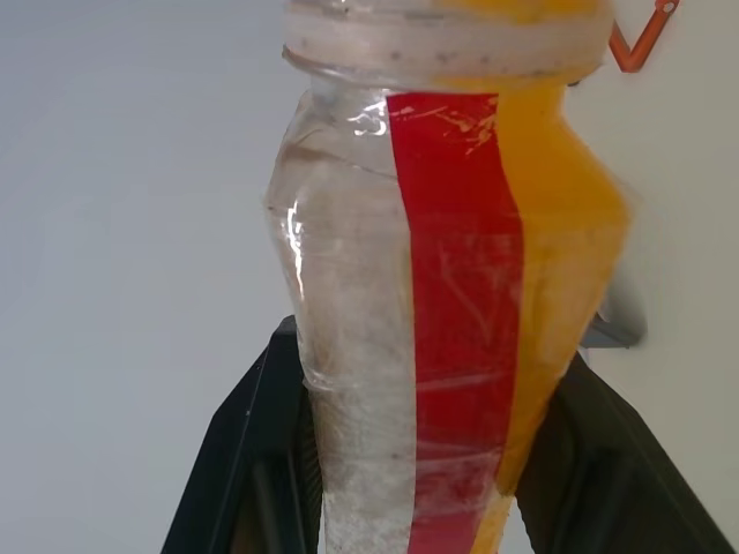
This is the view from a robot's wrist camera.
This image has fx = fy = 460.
Is the surface at (x=360, y=473) more distant from the camera than 1 inch?
Yes.
please estimate depth for the surface at (x=306, y=436)
(in inches) Round it. Number only.
3
Along the viewing direction, how far away is the surface at (x=338, y=509) in inches? Round it. Number only.
3
Compute the norm of the vector from the surface at (x=389, y=517) to the surface at (x=386, y=394). (in inches) Round it. Number only.
1
distance the surface at (x=418, y=436) and the surface at (x=595, y=389)
(in inches) Round it. Number only.
1
quick q: the surface at (x=418, y=436) under 5 inches from the cam?
Yes.
What's the z-distance of the surface at (x=389, y=517) from the camera in inches? Round it. Number only.
3
